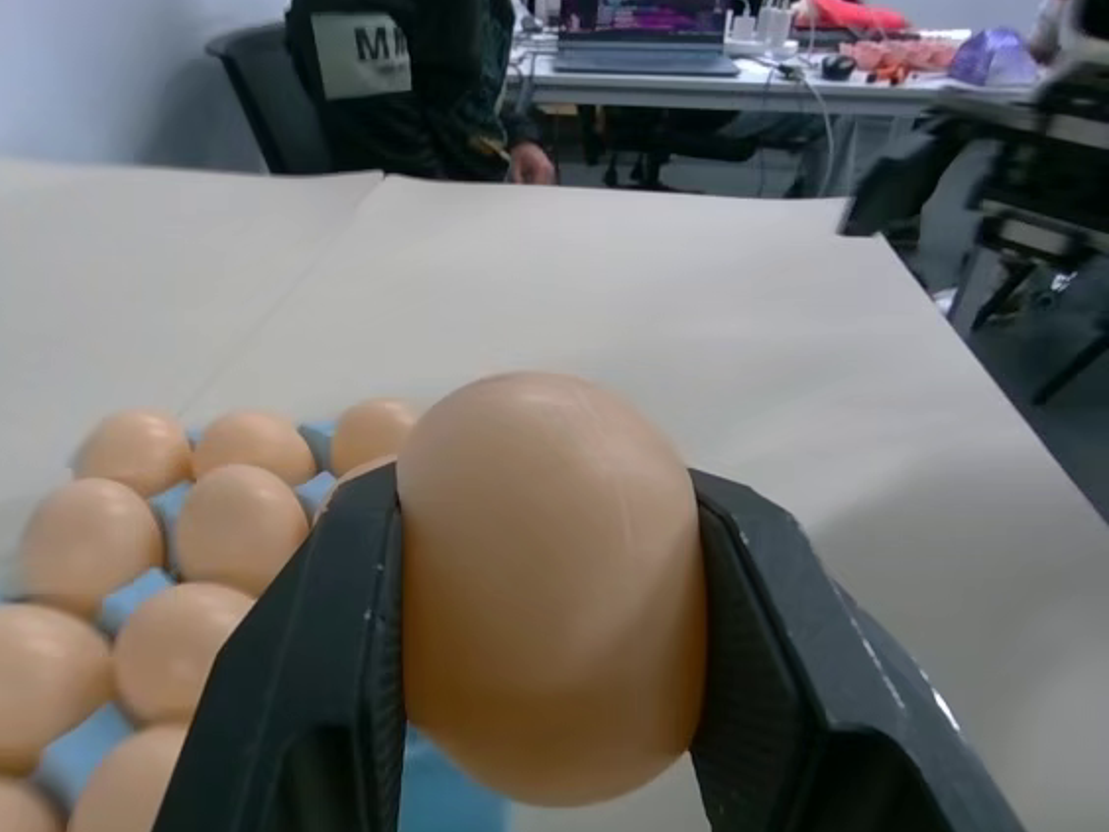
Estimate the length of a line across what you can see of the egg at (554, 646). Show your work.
Real span: about 4.7 cm
Endpoints: (546, 375), (559, 806)
Span in the image = sqrt((559 - 546)^2 + (806 - 375)^2) = 431 px
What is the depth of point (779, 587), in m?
0.07
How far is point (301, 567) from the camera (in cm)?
7.3
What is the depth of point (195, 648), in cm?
18.5
